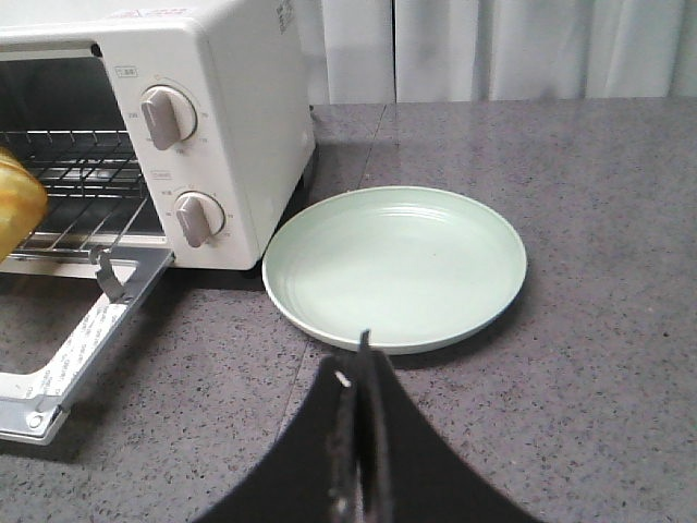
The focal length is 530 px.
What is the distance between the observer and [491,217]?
1.424 ft

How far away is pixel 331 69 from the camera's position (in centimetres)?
70.3

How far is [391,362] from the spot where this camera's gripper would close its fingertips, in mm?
242

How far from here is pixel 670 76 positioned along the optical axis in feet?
2.119

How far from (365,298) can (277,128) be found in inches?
6.08

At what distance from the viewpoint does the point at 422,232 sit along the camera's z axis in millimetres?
459

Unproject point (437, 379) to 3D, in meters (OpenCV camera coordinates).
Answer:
(0.058, 0.083, 0.340)

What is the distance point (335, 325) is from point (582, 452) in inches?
6.64

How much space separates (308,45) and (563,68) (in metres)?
0.320

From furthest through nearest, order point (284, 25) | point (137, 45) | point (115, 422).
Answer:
point (284, 25)
point (115, 422)
point (137, 45)

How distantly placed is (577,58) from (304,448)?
2.270 feet

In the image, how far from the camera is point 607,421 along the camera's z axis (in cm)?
30.6

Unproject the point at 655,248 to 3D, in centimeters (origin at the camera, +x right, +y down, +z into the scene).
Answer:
(24.3, 0.0, 42.5)

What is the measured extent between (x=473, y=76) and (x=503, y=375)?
1.484ft

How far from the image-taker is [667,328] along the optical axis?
358 millimetres

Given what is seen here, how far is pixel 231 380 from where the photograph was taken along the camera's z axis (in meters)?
0.354

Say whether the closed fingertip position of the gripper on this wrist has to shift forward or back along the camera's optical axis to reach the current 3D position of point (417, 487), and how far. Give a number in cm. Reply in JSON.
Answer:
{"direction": "back", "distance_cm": 4.9}

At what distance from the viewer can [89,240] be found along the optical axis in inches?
16.74

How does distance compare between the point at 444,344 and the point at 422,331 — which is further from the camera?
the point at 422,331

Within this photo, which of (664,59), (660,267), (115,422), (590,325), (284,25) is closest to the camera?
(115,422)

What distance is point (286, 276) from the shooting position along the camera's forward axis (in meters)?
0.419

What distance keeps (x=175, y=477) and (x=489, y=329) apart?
0.218 meters

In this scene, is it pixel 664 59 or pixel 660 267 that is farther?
pixel 664 59

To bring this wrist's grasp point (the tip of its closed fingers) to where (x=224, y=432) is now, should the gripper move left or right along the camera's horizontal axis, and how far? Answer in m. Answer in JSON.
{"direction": "left", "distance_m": 0.075}

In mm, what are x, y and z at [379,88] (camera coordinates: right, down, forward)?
(46, -211, 708)

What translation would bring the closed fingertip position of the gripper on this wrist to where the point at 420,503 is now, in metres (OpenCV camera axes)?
(0.006, -0.002, -0.053)

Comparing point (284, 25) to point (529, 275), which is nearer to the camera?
point (529, 275)
